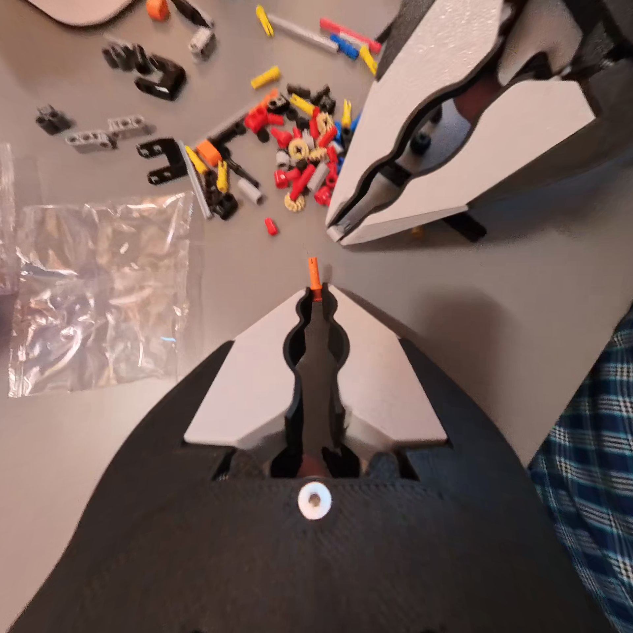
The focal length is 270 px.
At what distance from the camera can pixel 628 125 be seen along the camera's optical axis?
0.081m

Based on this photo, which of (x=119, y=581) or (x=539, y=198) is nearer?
(x=119, y=581)

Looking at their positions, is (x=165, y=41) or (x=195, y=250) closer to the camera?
(x=195, y=250)

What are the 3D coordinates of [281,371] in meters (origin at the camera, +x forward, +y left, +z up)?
(0.082, 0.011, -0.017)

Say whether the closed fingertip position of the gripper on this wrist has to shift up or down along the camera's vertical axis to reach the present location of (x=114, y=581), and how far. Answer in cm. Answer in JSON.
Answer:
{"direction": "down", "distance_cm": 5.6}

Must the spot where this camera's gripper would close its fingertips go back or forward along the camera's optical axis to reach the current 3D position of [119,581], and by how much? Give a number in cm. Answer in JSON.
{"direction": "back", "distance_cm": 11.1}

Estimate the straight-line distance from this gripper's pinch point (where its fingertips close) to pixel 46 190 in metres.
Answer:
0.177

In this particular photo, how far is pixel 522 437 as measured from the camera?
15.1 centimetres

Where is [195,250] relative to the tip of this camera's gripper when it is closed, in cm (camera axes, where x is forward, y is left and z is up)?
(1.0, 7.4, 2.5)

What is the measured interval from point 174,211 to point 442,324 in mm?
174

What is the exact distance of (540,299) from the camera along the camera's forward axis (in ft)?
0.545

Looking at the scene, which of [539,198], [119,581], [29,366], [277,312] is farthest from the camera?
[539,198]

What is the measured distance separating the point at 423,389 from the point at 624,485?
0.522ft

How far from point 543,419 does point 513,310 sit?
6.5 centimetres

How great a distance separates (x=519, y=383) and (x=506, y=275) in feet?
0.218

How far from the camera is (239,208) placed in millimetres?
167

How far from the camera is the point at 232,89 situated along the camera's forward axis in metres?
0.182

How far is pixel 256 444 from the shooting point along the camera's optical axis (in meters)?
0.065

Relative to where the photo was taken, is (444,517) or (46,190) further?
(46,190)

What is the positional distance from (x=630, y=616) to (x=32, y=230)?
389 millimetres

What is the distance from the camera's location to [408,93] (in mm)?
101

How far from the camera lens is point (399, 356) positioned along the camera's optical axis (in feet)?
0.287

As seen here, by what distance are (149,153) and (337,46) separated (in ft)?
0.489

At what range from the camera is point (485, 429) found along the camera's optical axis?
66 mm

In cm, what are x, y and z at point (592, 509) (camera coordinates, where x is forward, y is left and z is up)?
(15.0, -15.6, -10.9)

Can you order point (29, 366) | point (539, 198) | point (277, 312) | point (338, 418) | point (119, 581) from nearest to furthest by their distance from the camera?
point (119, 581), point (338, 418), point (277, 312), point (29, 366), point (539, 198)

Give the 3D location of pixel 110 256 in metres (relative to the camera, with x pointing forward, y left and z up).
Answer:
(0.155, 0.120, 0.035)
